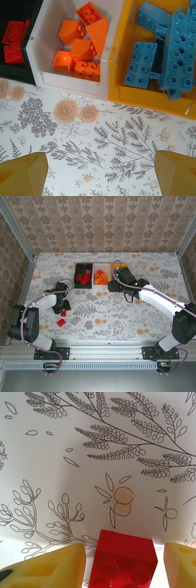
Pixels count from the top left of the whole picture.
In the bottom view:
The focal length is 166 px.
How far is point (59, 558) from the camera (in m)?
0.072
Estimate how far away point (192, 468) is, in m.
0.087
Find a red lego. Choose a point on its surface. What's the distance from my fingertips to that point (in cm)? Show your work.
Where the fingertips would meet: pixel (125, 550), depth ~ 9.4 cm
Red lego: pixel (122, 566), depth ~ 8.3 cm
Forward = object depth - fingertip depth = 8.3 - 9.4 = -1.1 cm
Right of the fingertips ~ -0.1 cm
Down from the fingertips ~ 0.4 cm
Total distance = sqrt(forward**2 + right**2 + down**2) = sqrt((-1.1)**2 + (-0.1)**2 + 0.4**2) = 1.2 cm
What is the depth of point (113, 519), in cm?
9.6
